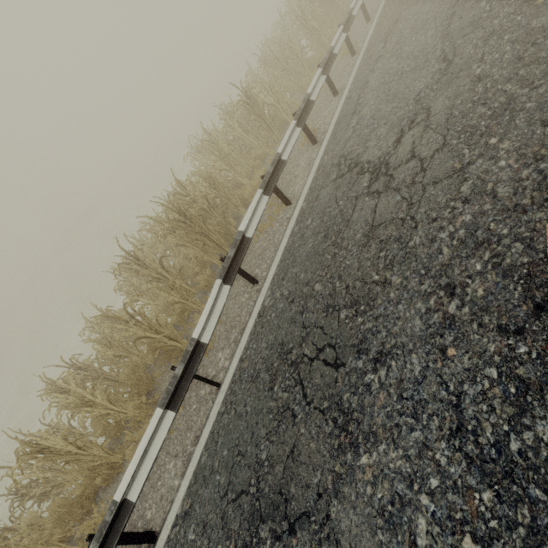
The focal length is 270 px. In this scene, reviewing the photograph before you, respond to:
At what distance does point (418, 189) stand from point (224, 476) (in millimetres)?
4368

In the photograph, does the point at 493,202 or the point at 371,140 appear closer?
the point at 493,202

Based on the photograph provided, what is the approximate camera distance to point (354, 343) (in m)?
3.06

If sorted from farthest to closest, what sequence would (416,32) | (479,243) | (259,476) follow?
(416,32), (259,476), (479,243)

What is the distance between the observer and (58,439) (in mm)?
4441

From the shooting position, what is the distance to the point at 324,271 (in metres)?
4.02

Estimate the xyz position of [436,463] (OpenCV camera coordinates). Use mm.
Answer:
(1238, 1447, 2090)

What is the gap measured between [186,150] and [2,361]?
28080 millimetres

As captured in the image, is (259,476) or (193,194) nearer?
(259,476)

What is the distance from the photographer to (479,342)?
231 centimetres

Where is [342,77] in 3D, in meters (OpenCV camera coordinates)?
(2.01, -5.82, 8.11)

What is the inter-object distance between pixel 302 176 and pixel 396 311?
439 centimetres

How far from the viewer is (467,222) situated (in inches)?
116

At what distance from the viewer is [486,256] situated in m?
2.64

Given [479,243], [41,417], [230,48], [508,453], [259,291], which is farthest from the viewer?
[230,48]

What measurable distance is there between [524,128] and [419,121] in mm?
1589

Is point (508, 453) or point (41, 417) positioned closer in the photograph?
point (508, 453)

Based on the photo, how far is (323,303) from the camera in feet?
12.1

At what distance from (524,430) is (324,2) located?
46.5 ft

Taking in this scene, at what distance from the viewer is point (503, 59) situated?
3.88 meters

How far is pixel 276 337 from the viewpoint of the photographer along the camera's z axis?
396cm
